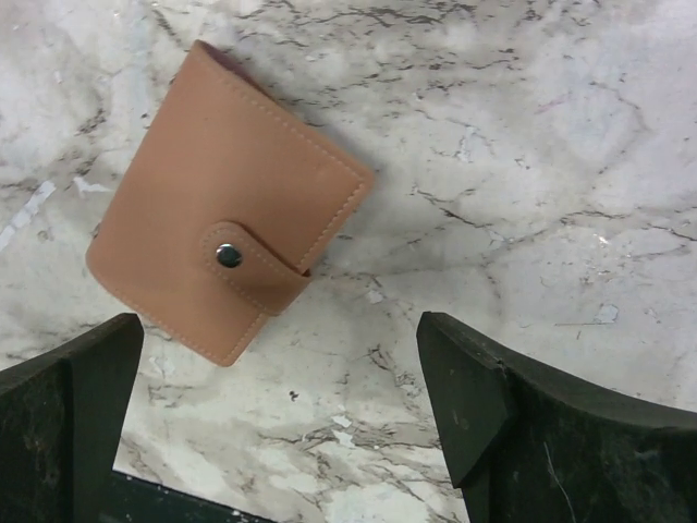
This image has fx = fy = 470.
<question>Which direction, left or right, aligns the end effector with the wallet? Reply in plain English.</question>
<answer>That's left.</answer>
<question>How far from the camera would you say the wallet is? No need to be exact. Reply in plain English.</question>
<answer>It's 6 inches away.</answer>
